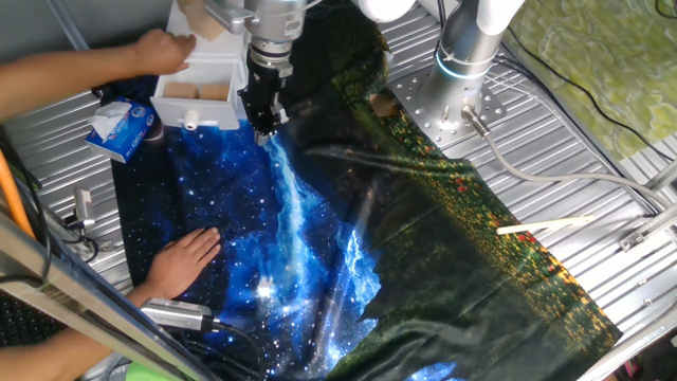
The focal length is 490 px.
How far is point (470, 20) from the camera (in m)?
0.951
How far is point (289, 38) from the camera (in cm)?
78.3
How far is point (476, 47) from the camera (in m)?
0.997
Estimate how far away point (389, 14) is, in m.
0.703
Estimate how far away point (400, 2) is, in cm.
69.6
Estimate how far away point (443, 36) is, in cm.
104.8
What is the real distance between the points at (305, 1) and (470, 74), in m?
0.463
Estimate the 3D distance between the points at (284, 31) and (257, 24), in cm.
4.2
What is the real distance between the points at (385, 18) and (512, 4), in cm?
34.0
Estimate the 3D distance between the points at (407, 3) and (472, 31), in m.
0.313
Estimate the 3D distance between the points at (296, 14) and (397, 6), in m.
0.161
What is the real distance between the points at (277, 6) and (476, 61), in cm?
48.3
